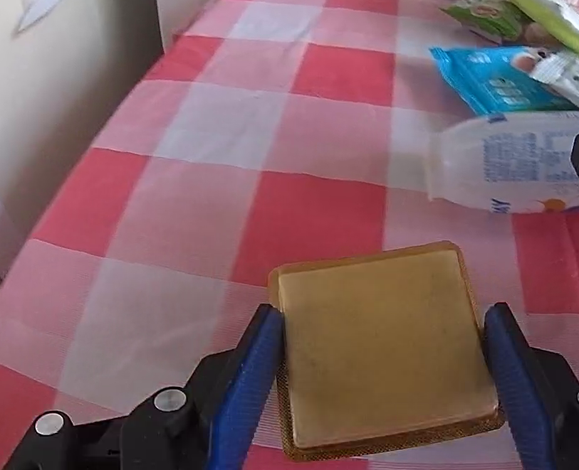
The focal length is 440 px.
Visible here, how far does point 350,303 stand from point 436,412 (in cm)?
3.9

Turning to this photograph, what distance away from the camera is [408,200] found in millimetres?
182

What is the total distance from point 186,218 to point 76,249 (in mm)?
52

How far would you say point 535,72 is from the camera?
18.5 centimetres

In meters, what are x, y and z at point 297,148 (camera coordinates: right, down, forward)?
(0.003, -0.040, 0.202)

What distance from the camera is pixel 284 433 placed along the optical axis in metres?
0.112

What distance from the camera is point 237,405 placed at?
0.287ft

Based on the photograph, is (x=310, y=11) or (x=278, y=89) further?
(x=310, y=11)

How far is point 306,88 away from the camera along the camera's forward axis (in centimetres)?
23.0

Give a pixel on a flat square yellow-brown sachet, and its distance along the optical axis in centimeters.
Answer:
[386,355], 11.3 centimeters

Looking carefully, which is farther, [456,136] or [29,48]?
[29,48]

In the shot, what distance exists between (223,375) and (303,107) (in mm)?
162

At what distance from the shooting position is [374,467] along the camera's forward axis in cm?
12.1

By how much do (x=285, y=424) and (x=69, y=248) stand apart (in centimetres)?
12.0

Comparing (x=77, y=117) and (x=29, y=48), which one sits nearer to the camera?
(x=29, y=48)

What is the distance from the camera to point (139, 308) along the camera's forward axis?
15.7 centimetres

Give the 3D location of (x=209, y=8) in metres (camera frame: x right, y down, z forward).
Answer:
(-0.068, -0.166, 0.296)

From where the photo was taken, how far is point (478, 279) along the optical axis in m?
0.158
